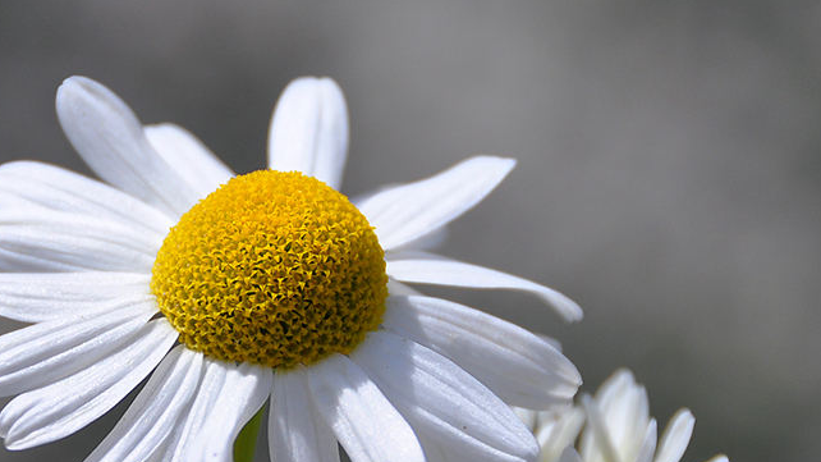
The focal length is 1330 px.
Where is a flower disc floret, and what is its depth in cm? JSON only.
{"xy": [271, 273], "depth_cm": 6.5}
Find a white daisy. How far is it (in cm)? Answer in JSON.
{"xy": [251, 328], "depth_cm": 6.5}
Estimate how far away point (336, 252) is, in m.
0.066
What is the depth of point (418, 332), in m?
0.068
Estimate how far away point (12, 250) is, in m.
0.069
